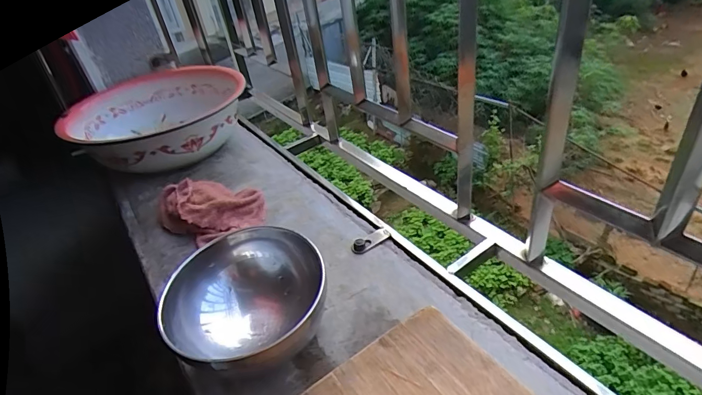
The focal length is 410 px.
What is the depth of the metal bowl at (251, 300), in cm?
39.8
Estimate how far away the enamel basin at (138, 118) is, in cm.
79.2
